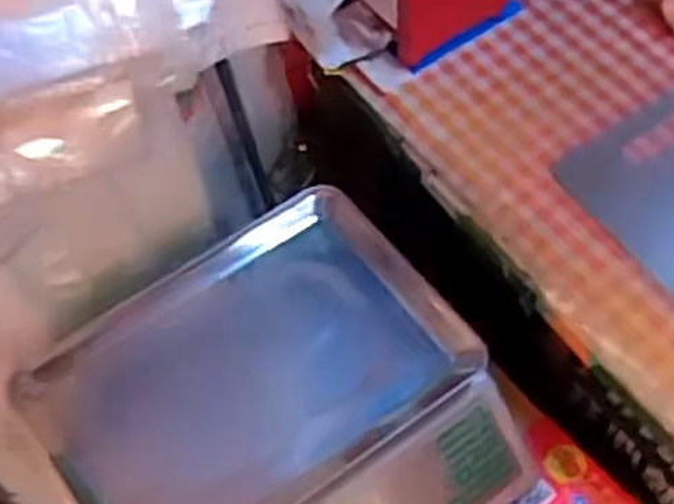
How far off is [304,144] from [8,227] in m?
0.377

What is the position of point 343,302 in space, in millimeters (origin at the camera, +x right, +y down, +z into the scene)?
(6, 45, 862)

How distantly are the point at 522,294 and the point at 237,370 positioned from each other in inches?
10.10

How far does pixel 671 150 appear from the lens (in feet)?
2.782

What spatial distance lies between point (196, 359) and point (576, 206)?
34.4cm

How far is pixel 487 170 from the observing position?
834mm

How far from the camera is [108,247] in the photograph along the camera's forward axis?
823mm

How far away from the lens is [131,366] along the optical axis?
814 mm

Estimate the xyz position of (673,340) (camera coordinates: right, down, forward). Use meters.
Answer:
(0.256, 0.068, 0.735)

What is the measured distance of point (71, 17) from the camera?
1.467 feet

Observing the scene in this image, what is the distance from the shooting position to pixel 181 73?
2.085ft

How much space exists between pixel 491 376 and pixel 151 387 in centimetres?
28.4

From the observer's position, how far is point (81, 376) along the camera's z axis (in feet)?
2.607

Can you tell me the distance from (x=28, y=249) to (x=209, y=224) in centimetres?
19.0

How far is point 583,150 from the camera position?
2.689ft

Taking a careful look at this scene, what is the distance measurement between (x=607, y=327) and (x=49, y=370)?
0.444 m

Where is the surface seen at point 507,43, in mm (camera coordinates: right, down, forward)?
(158, -193, 909)

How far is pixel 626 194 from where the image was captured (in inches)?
31.77
